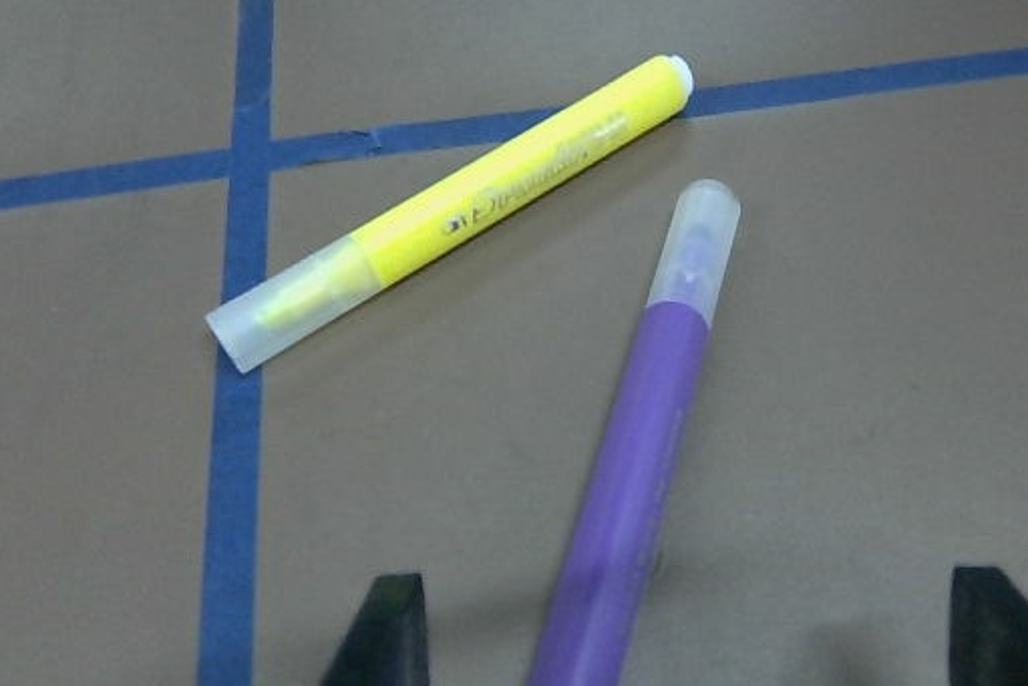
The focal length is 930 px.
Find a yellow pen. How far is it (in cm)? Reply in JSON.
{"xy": [457, 210], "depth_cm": 21.5}
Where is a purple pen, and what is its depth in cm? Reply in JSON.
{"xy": [628, 522], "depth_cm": 17.9}
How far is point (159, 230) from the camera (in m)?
0.224
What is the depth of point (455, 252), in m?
0.222
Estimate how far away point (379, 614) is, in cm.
13.2
